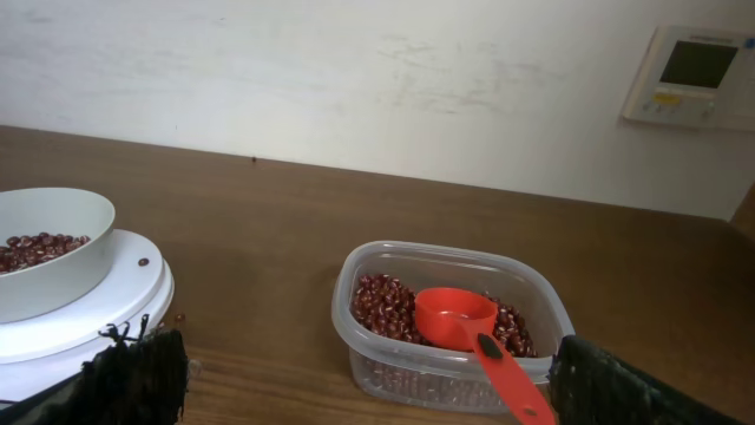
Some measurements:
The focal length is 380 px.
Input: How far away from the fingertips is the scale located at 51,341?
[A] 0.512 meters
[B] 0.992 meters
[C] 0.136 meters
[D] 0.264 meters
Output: [D]
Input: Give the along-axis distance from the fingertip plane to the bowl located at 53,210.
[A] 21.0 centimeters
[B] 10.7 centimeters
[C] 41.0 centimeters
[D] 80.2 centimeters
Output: [A]
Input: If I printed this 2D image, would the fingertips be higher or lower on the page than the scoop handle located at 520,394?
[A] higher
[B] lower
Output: [A]
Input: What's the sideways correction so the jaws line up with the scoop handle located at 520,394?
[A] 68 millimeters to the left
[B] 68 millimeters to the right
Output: [B]
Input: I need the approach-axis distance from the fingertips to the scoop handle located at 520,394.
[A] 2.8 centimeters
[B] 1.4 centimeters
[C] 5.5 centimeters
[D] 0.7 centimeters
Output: [C]
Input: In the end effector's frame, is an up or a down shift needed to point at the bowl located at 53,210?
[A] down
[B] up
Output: [A]
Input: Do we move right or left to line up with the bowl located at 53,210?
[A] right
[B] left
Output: [B]
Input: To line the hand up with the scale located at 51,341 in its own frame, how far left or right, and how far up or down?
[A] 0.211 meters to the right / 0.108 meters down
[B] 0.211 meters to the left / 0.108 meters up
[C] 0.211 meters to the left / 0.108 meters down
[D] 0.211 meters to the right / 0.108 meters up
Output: [C]
